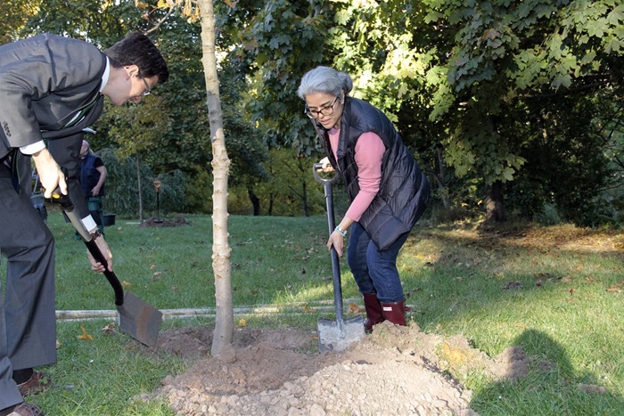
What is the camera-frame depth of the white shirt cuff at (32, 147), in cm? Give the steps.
Edges: (21, 152), (45, 144)
Actual span across the view ≈ 11.0 cm
Apparent span = √((45 − 21)² + (152 − 144)²) = 25 px
Focal length ≈ 600 px
Distance from the camera = focal length × actual span / apparent span = 600 × 11.0 / 25 = 264.0 cm
